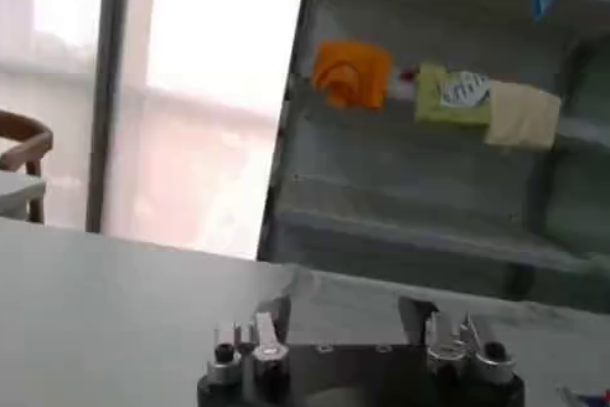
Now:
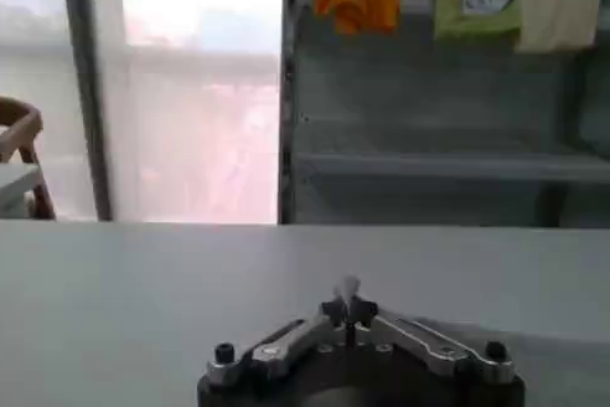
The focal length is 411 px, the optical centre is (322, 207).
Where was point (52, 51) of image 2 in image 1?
[74, 79]
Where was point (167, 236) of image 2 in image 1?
[144, 253]
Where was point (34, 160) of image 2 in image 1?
[38, 176]
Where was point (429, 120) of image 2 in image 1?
[410, 193]
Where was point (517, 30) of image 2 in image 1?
[486, 125]
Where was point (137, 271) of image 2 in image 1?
[112, 275]
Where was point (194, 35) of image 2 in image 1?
[207, 87]
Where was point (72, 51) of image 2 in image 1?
[94, 82]
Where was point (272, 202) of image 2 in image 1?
[253, 247]
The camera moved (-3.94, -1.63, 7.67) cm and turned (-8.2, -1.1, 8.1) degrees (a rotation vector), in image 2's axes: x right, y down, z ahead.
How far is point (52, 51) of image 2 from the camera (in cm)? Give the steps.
Same point in image 1: (74, 79)
Lens distortion: small
With the camera's turn undone = (74, 79) rotated by (8.2, 1.1, -8.1) degrees = (52, 51)
Shift in x = 52 - 52 = 0 px, too small to triangulate
Depth ~ 141.9 cm
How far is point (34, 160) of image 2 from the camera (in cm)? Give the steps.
Same point in image 1: (38, 176)
Lens distortion: small
With the camera's turn undone = (38, 176) rotated by (8.2, 1.1, -8.1) degrees = (40, 157)
Shift in x = 40 - 34 = 6 px, too small to triangulate
Depth ~ 118.4 cm
